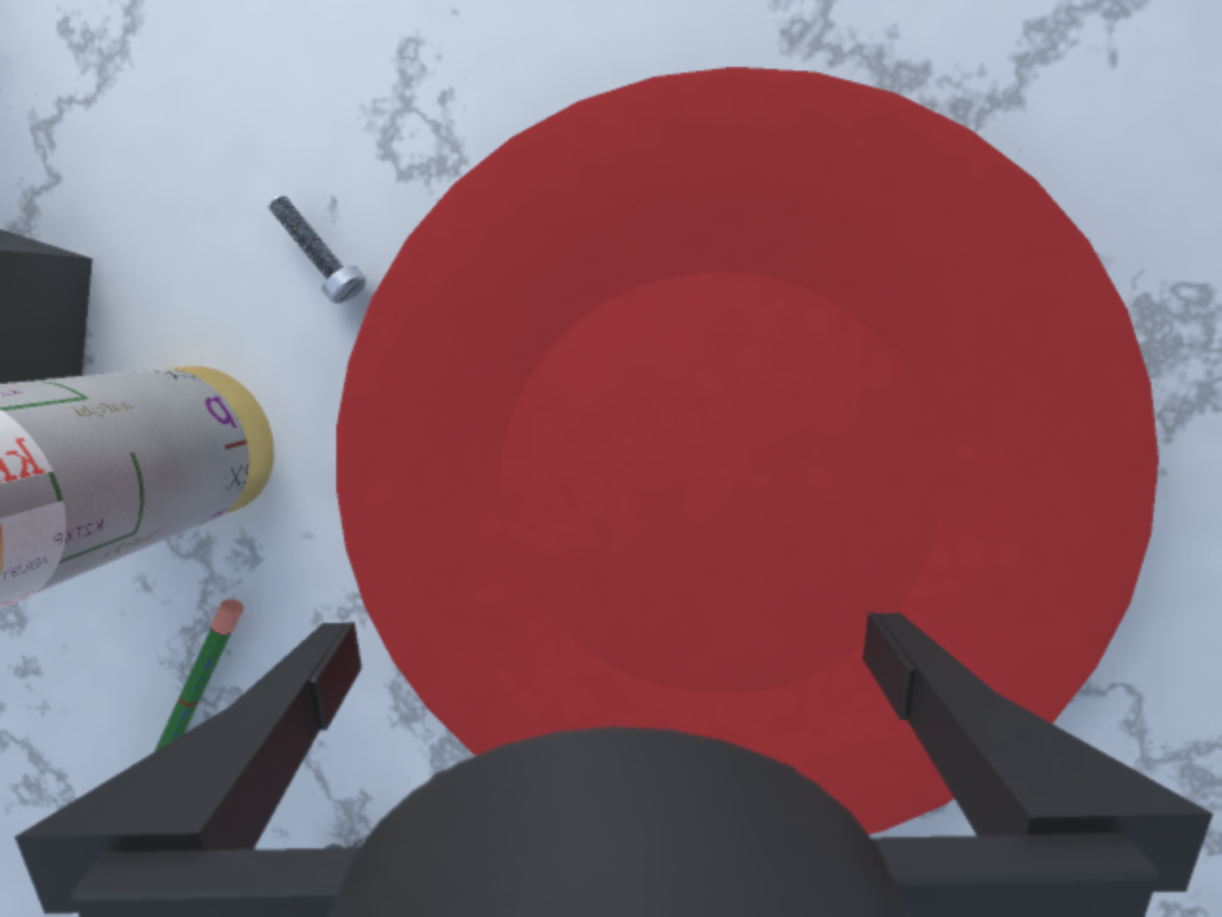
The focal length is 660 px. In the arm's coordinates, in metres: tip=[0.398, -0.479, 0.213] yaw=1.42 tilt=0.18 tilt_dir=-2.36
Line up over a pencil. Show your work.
Pencil: at (201, 669)
Spot straight below the gripper: (658, 482)
Gap right in the picture ≈ -0.193 m
Gap up in the picture ≈ -0.084 m
Picture right, in the arm's axes = (cos(yaw), sin(yaw)) = (cos(1.42), sin(1.42)) = (0.150, 0.989)
Picture up, in the arm's axes = (-sin(yaw), cos(yaw)) = (-0.989, 0.150)
Move = gap right × picture right + gap up × picture up = -0.193 × (0.150, 0.989) + (-0.084) × (-0.989, 0.150) = (0.054, -0.203) m
Target = tip + move = (0.398, -0.479) + (0.054, -0.203) = (0.452, -0.682) m
Length of the move = √(0.054² + (-0.203)²) = 0.210 m
Lined up already (within 0.02 m)? 0.210 ≥ 0.02, so no
